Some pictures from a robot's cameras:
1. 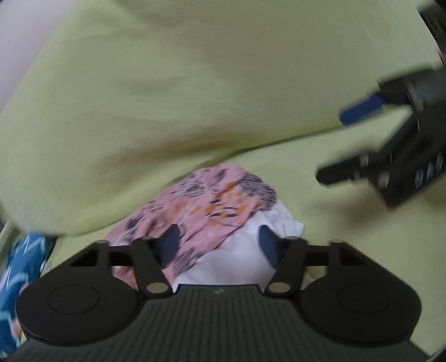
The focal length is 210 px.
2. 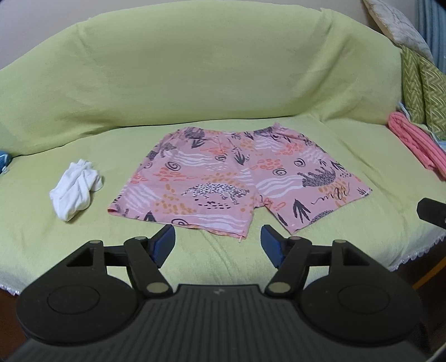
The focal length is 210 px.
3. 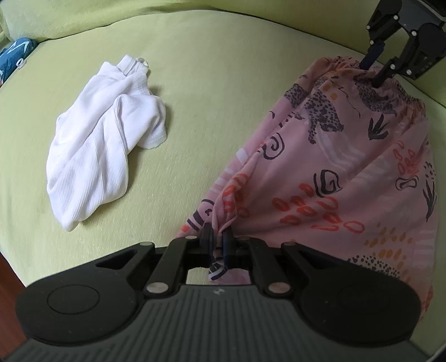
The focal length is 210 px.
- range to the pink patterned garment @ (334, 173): 7.0 inches.
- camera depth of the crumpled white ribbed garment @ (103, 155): 6.5 inches.
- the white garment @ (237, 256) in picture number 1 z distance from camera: 7.9 inches.
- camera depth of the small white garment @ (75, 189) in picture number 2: 15.2 inches.
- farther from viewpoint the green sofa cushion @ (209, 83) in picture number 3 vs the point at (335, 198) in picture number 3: The green sofa cushion @ (209, 83) in picture number 3.
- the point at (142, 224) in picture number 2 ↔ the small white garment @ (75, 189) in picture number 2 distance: 7.4 inches.
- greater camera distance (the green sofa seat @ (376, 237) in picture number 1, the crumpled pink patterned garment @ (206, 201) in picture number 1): The crumpled pink patterned garment.
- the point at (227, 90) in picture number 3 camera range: 9.3 inches.
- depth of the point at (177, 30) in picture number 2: 20.0 inches.
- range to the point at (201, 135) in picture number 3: 8.2 inches.
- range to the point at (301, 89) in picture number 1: 11.1 inches.
